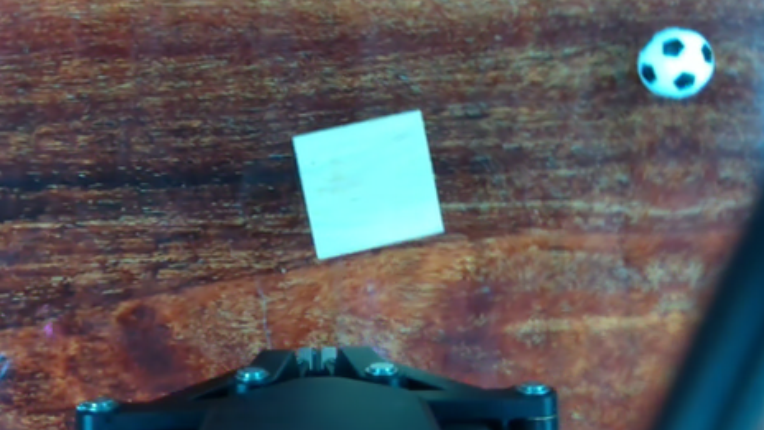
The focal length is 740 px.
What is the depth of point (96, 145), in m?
0.399
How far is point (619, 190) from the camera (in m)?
0.413
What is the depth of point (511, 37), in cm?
40.7
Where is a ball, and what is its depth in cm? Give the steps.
Location: (677, 63)
Edge pixels: (651, 38), (702, 89)
Span in pixels = √((702 − 651)² + (89 − 38)²) = 72 px
Actual span ≈ 3.7 cm
Depth = focal length × actual span / span in pixels = 740 × 3.7 / 72 = 38.0 cm
